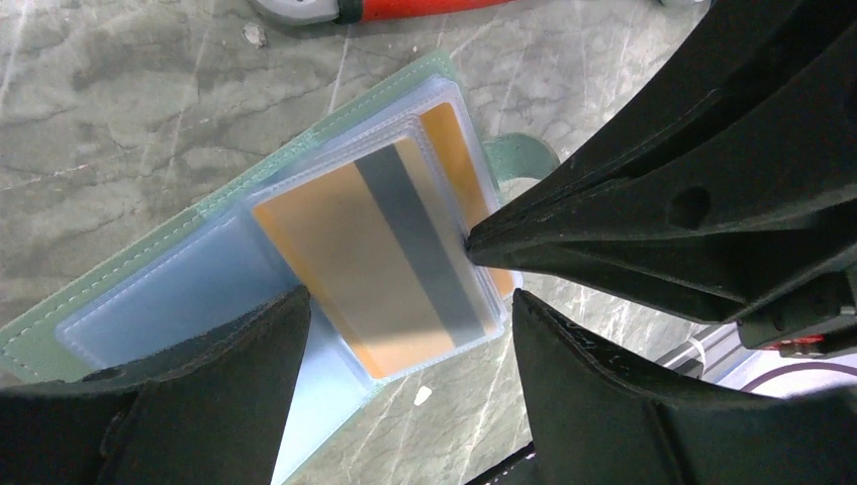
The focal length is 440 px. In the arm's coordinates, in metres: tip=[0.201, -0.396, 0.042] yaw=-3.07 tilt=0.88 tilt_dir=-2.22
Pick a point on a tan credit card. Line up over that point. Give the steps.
Tan credit card: pixel (361, 227)
Spot straight below the gripper: (403, 293)
Gap right in the image ≈ -0.014 m
Gap up in the image ≈ 0.025 m
Image right, in the arm's axes = (cos(yaw), sin(yaw)) = (cos(-3.07), sin(-3.07)) = (-0.997, -0.072)
Image up, in the arm's axes = (-sin(yaw), cos(yaw)) = (0.072, -0.997)
Move = gap right × image right + gap up × image up = -0.014 × (-0.997, -0.072) + 0.025 × (0.072, -0.997) = (0.016, -0.024) m
Target = tip + move = (0.201, -0.396) + (0.016, -0.024) = (0.217, -0.420) m
Distance to move = √(0.016² + (-0.024)²) = 0.029 m
Lined up already (within 0.02 m)? 0.029 ≥ 0.02, so no
